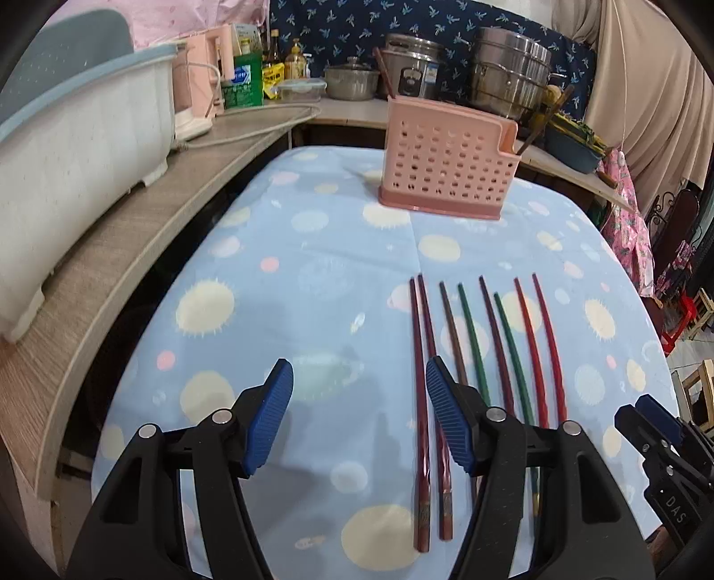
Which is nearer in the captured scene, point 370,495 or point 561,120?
point 370,495

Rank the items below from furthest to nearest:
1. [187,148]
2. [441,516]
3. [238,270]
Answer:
1. [187,148]
2. [238,270]
3. [441,516]

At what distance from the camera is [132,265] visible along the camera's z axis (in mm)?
177

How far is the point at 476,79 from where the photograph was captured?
62.8 centimetres

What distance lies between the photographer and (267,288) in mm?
251

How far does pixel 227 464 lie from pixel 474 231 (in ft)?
1.184

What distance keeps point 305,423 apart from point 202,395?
84 mm

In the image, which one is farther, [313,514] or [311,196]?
[311,196]

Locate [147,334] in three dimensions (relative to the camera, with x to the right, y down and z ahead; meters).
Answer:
(-0.203, 0.044, 0.204)

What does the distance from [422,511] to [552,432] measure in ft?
0.407

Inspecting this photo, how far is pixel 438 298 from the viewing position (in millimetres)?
256

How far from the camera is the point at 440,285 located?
0.267m

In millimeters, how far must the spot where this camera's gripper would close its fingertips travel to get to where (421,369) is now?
95

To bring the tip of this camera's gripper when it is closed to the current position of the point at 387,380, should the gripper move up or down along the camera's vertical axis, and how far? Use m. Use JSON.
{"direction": "down", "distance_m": 0.034}

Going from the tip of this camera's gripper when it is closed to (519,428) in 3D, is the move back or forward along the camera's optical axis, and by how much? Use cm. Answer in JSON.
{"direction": "back", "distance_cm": 6.7}

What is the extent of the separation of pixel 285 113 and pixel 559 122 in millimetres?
802

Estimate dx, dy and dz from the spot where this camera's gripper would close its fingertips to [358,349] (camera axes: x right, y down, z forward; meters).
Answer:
(0.000, 0.013, 0.086)

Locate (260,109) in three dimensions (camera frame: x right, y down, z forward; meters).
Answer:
(-0.236, -0.437, 0.532)

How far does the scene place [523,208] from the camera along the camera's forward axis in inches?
15.86

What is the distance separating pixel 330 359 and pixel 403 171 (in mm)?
247

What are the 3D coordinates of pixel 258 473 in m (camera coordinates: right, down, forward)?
(-0.067, 0.124, 0.146)

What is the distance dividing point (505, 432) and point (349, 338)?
0.549 feet

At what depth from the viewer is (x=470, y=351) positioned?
219 mm

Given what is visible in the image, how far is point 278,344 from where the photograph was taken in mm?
214

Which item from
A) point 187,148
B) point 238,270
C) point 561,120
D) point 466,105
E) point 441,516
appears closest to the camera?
point 441,516

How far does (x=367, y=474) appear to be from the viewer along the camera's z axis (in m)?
0.152

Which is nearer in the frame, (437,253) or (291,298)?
(291,298)
